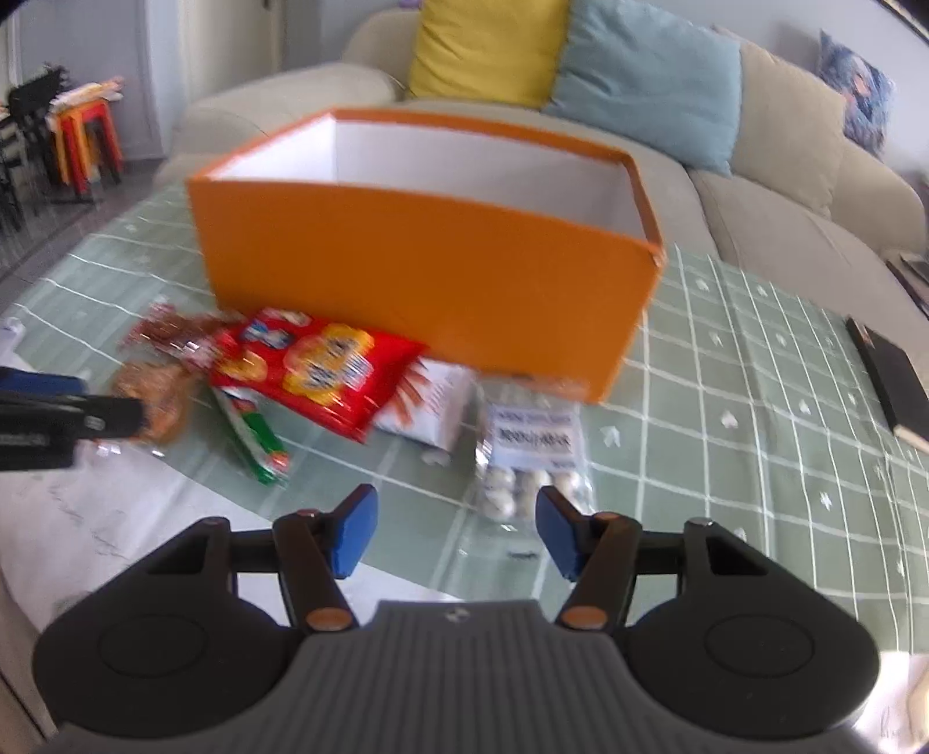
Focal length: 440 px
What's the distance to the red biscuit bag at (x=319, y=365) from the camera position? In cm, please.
22.8 cm
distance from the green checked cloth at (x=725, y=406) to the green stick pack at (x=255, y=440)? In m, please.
0.319 m
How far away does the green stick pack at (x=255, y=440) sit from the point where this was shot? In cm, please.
21.2 cm
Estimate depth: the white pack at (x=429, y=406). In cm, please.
25.3 cm
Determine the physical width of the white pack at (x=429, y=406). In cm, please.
4.1 cm
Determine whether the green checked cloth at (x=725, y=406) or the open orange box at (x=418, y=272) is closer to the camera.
the open orange box
